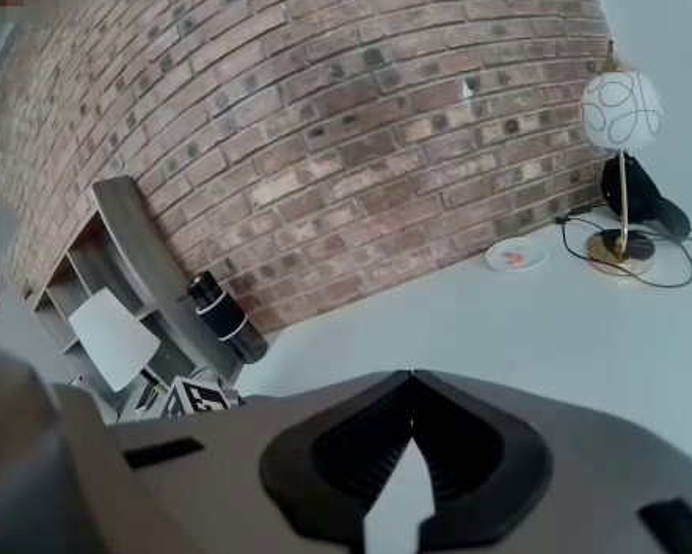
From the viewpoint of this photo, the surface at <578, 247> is 0.373 meters away.
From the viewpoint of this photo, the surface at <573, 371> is 0.222 meters away.
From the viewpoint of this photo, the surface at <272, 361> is 0.604 meters away.
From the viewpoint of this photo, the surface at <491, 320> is 0.375 meters away.
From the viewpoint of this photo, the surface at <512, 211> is 0.492 meters away.
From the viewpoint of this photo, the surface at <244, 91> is 0.432 meters away.
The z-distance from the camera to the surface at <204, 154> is 0.504 meters.
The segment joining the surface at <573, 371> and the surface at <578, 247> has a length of 0.334 meters.
